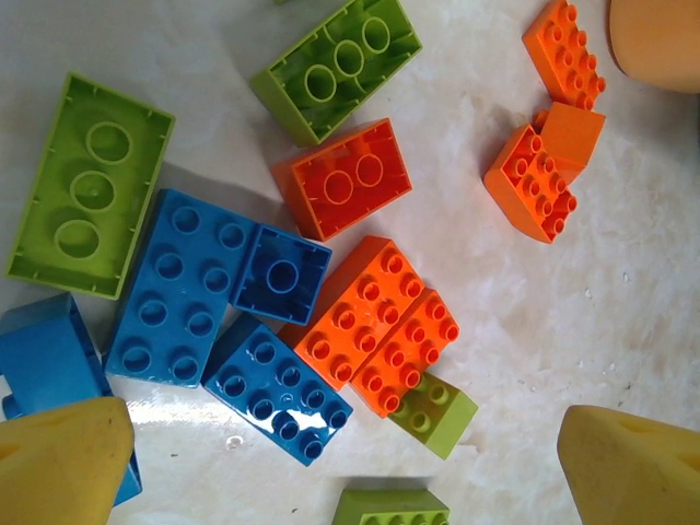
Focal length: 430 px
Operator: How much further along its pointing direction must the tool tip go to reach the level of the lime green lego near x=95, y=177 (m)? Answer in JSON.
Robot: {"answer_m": 0.063}
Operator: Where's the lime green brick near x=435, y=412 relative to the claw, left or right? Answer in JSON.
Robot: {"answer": "right"}
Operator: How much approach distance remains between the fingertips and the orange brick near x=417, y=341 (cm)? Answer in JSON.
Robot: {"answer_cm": 10.5}
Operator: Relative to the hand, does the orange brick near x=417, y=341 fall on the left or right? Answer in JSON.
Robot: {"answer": "right"}
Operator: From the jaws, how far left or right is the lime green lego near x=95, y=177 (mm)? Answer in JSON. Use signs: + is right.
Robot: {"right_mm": -79}
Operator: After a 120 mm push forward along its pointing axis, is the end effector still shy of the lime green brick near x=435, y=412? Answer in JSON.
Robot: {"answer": false}
